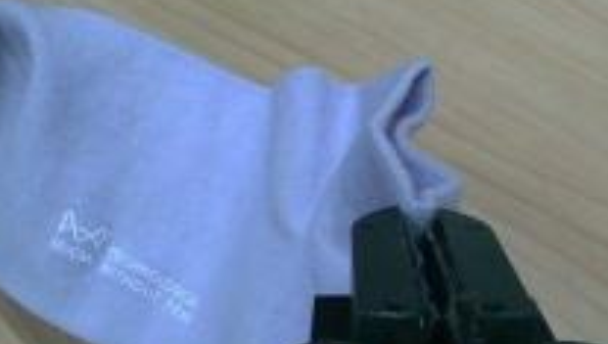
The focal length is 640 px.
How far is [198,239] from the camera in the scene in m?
0.160

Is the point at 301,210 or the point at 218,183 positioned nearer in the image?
the point at 301,210

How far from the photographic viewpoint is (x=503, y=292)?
0.077 m

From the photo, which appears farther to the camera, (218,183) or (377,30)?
(377,30)

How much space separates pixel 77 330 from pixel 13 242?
2.8cm

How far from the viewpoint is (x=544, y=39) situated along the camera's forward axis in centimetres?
24.6

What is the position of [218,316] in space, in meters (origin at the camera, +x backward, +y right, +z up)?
(-0.138, -0.018, -0.031)

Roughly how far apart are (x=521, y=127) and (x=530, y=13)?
0.062m

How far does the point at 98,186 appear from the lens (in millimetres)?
168

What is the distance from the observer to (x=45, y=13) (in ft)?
0.579

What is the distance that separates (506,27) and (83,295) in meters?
0.186

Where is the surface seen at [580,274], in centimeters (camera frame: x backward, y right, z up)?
(-18.3, 8.3, -3.1)

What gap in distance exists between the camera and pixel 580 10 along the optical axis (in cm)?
25.2

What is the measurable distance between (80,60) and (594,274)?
15.6 centimetres

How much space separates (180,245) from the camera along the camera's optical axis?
0.529 feet

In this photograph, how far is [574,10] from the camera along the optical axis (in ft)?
0.829

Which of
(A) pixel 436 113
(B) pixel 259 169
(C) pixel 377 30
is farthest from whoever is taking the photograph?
(C) pixel 377 30

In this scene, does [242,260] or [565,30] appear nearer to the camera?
[242,260]

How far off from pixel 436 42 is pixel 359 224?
6.82 inches

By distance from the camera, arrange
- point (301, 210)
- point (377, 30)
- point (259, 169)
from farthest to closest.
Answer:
point (377, 30) > point (259, 169) > point (301, 210)

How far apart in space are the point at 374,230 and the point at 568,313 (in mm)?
107

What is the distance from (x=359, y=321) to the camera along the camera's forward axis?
7.6 centimetres

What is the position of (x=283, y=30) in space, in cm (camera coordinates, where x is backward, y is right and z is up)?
(-27.9, -0.8, 6.0)
